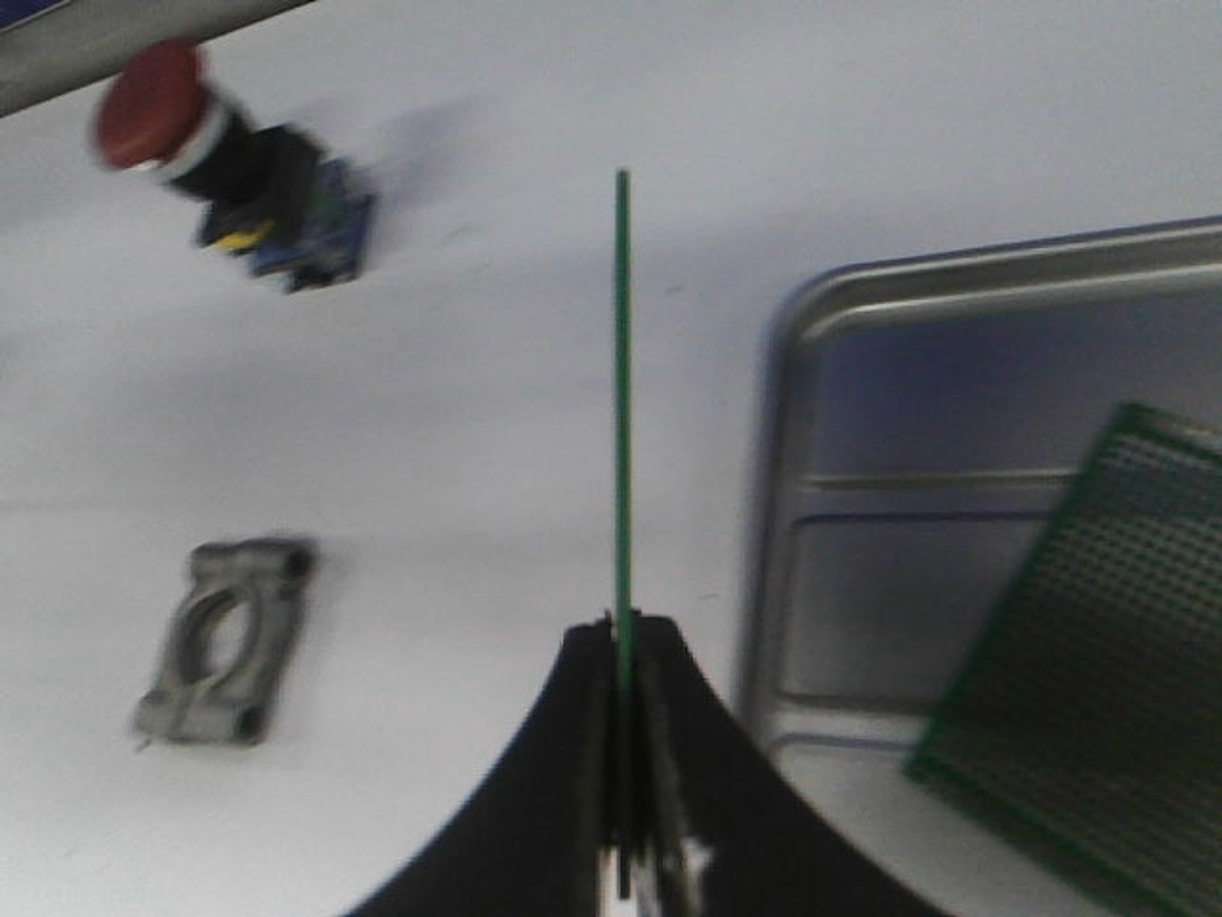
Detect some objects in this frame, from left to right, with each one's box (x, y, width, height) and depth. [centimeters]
- red emergency stop button: [95, 40, 115, 128], 24.7 cm
- gray metal bracket: [136, 539, 181, 206], 25.3 cm
- gray metal tray: [741, 220, 481, 697], 20.0 cm
- green perforated board: [907, 405, 315, 512], 16.7 cm

